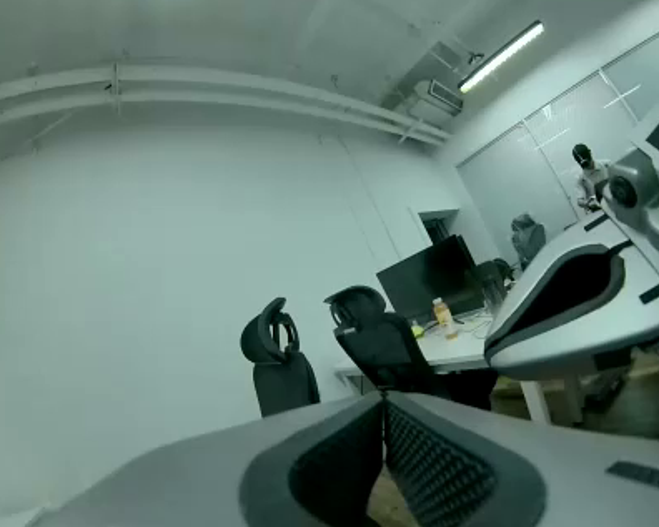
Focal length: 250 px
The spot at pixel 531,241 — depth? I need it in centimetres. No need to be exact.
roughly 193cm
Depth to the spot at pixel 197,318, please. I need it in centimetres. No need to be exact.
roughly 138cm
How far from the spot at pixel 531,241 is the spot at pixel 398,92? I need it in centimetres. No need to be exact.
roughly 232cm
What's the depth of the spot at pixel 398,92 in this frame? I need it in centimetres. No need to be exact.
roughly 262cm
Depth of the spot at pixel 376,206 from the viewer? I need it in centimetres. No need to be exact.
roughly 238cm
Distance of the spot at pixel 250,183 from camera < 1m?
no
